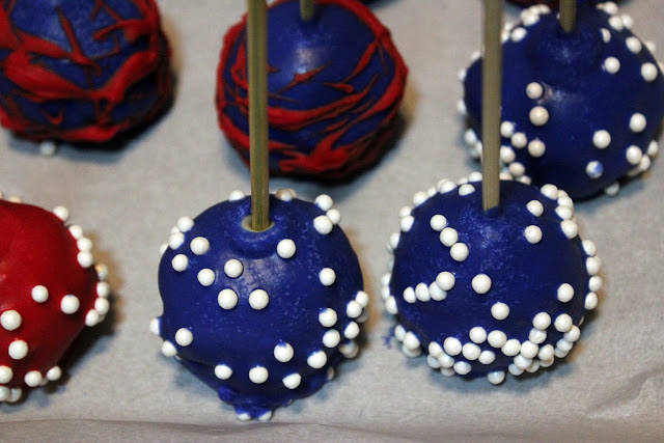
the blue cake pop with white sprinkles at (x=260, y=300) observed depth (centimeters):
29.1
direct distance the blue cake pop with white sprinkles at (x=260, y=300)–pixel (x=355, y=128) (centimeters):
5.6
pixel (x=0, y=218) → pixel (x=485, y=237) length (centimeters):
9.4
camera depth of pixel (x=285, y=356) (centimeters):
29.4
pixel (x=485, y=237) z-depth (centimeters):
29.6
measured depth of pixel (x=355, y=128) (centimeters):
33.1
